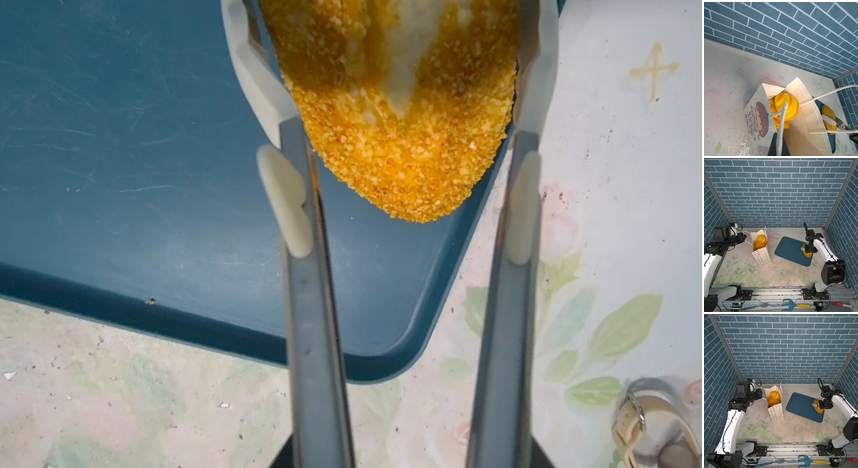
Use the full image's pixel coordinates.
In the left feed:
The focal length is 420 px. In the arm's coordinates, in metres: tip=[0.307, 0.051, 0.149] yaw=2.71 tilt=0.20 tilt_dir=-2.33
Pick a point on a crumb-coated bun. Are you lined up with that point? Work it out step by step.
Crumb-coated bun: pixel (378, 157)
Spot straight below the gripper: (383, 239)
Offset right in the picture ~ -0.001 m
Offset up in the picture ~ 0.048 m
Picture right, in the arm's axes = (cos(yaw), sin(yaw)) = (cos(2.71), sin(2.71)) = (-0.908, 0.418)
Picture up, in the arm's axes = (-sin(yaw), cos(yaw)) = (-0.418, -0.908)
Move = offset right * picture right + offset up * picture up = -0.001 * (-0.908, 0.418) + 0.048 * (-0.418, -0.908) = (-0.019, -0.044) m
New position = tip + move = (0.307, 0.051) + (-0.019, -0.044) = (0.288, 0.007) m
Length of the move = sqrt((-0.019)**2 + (-0.044)**2) = 0.048 m
Lined up (within 0.02 m)? 0.048 >= 0.02, so no
